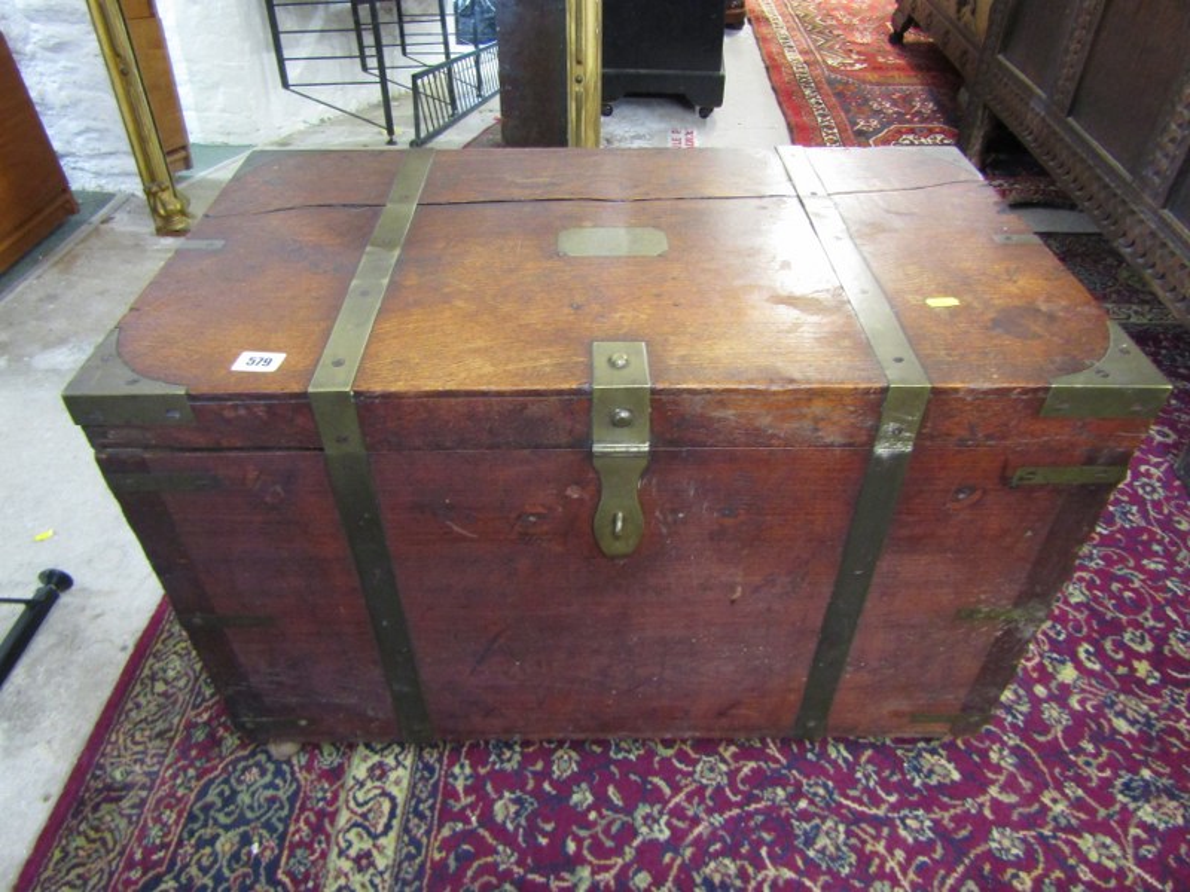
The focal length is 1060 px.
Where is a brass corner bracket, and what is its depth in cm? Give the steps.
Location: (1110, 385)
Edge pixels: (1041, 408), (1159, 372)
Span in the image = √((1159 - 1041)² + (408 - 372)²) = 123 px
Real span ≈ 9.2 cm
Distance from the camera = focal length · real span / span in the image = 1060 · 9.2 / 123 = 79.3 cm
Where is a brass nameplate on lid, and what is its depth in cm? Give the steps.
Location: (612, 241)
Edge pixels: (558, 241), (668, 241)
Span in the image = 668 - 558 = 110 px
Real span ≈ 10.2 cm
Distance from the camera = focal length · real span / span in the image = 1060 · 10.2 / 110 = 98.3 cm
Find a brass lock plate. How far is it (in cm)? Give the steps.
Location: (619, 440)
Edge pixels: (619, 341), (619, 556)
Span in the image = 556 - 341 = 215 px
Real span ≈ 16.4 cm
Distance from the camera = focal length · real span / span in the image = 1060 · 16.4 / 215 = 80.9 cm
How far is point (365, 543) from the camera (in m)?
0.873
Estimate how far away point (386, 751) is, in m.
1.057
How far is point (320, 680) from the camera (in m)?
0.986
